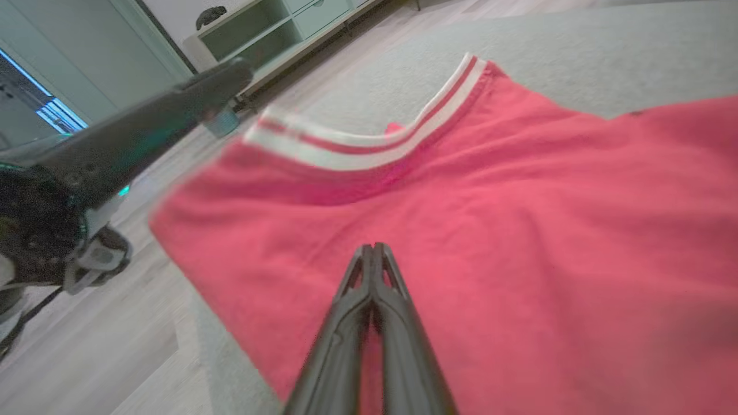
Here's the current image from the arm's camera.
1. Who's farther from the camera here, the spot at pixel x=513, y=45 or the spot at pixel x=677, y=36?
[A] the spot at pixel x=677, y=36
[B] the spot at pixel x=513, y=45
B
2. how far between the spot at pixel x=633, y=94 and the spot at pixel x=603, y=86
2.1 centimetres
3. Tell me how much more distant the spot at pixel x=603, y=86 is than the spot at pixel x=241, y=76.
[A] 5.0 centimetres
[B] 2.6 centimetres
B
